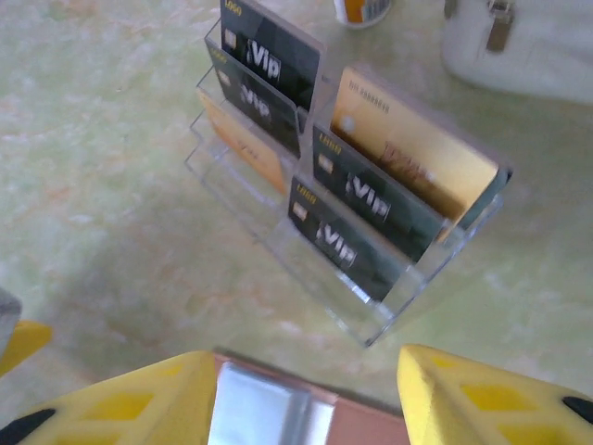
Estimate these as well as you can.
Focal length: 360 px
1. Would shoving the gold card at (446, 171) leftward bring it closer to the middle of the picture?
Yes.
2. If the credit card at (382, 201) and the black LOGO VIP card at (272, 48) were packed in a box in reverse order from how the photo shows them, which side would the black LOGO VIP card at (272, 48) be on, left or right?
Right.
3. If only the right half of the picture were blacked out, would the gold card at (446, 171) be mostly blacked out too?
Yes.
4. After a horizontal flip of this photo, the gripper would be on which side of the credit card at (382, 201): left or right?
Right.
